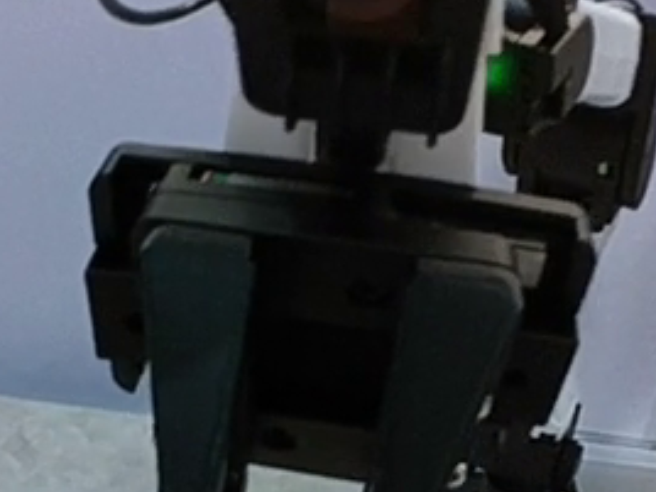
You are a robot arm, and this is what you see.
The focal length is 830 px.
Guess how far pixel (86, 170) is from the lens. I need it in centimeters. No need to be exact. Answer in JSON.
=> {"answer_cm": 83}
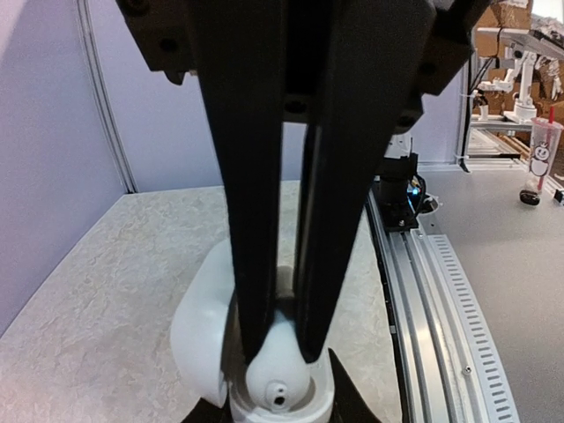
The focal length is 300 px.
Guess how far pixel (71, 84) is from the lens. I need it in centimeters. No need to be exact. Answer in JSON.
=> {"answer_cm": 65}
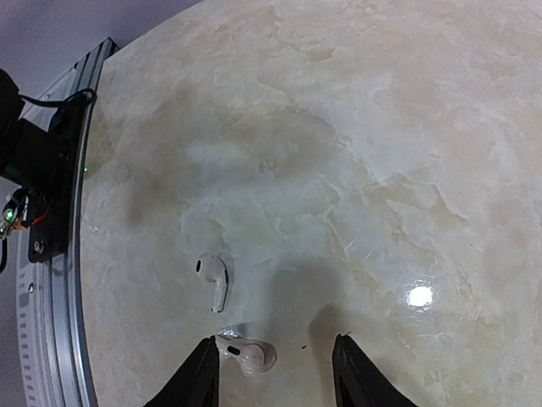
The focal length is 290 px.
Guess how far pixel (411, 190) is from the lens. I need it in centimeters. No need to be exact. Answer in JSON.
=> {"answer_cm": 14}
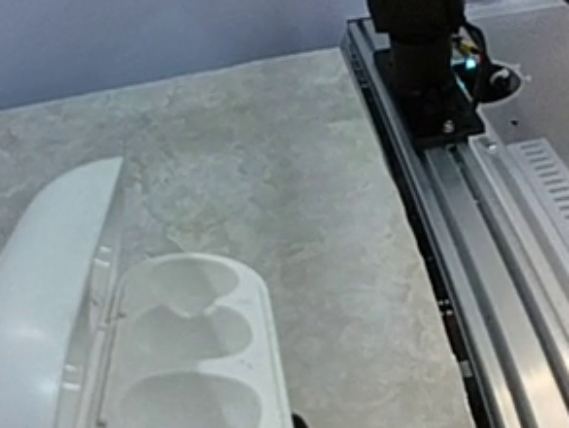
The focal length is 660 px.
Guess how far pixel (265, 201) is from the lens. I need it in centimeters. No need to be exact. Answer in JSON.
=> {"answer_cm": 56}
